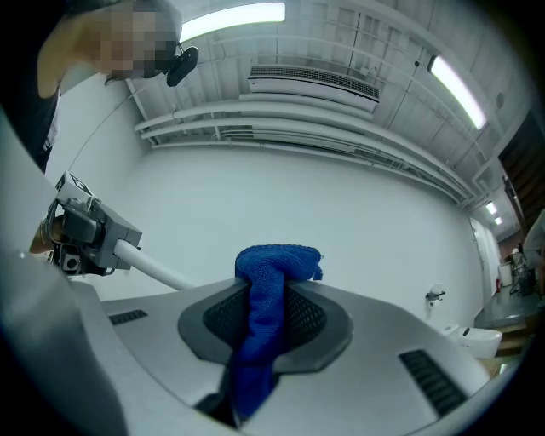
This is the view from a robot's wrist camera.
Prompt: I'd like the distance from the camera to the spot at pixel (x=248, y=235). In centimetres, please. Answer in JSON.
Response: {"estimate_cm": 95.8}

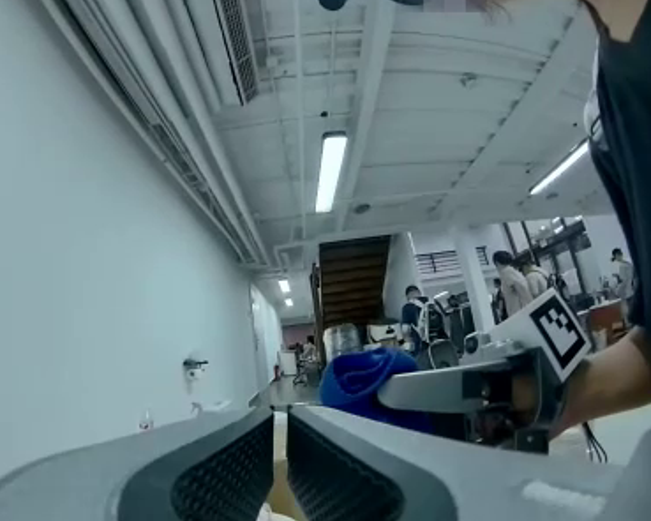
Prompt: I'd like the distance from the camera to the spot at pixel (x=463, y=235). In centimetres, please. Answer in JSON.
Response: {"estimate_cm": 410.2}

